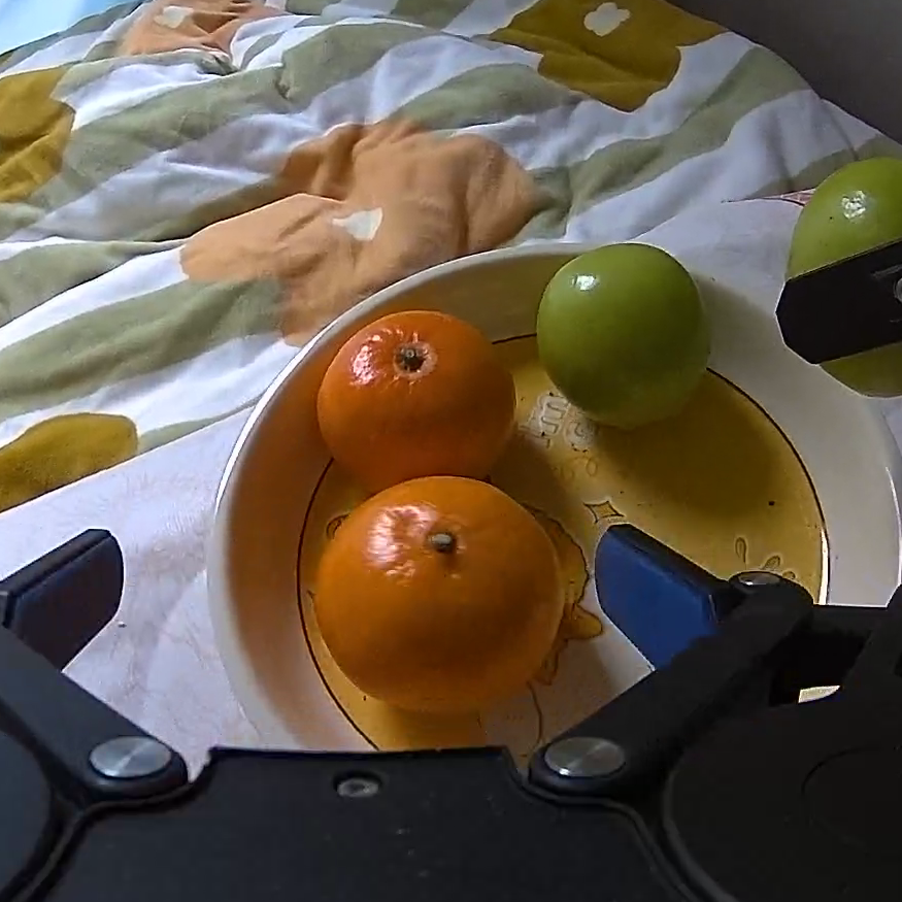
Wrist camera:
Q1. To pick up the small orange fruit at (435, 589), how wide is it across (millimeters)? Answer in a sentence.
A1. The estimated width of the small orange fruit at (435, 589) is 62 mm.

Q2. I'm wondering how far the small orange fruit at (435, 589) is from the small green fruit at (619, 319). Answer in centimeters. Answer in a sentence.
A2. The distance from the small green fruit at (619, 319) to the small orange fruit at (435, 589) is 9.8 cm.

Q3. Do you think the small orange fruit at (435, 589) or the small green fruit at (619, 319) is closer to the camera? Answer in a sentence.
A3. Of the small orange fruit at (435, 589) and the small green fruit at (619, 319), the lower depth value goes to the small orange fruit.

